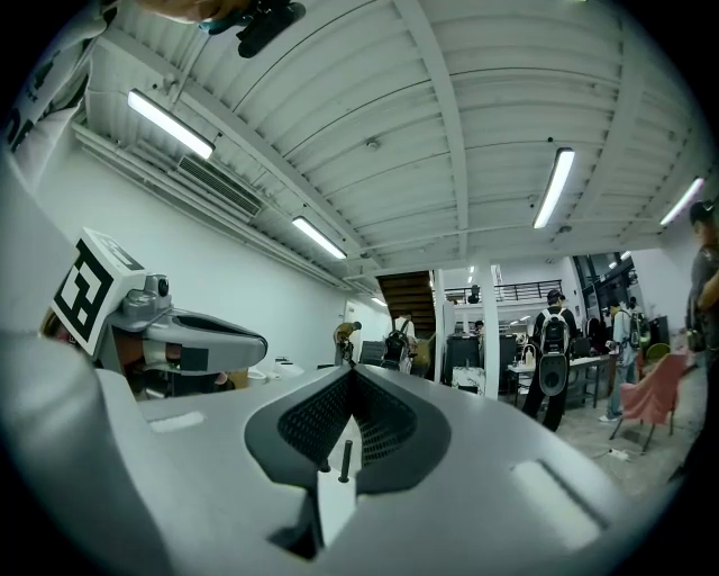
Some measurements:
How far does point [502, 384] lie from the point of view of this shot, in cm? Roughly 201.9 cm.
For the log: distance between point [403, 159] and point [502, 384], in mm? Just about 3474 mm.
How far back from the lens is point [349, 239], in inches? Looks like 103.5 in.
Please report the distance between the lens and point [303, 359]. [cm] Its depth is about 352.0 cm.
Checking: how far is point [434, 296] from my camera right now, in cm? Around 389.5 cm.
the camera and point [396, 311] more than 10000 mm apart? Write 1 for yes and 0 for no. 0
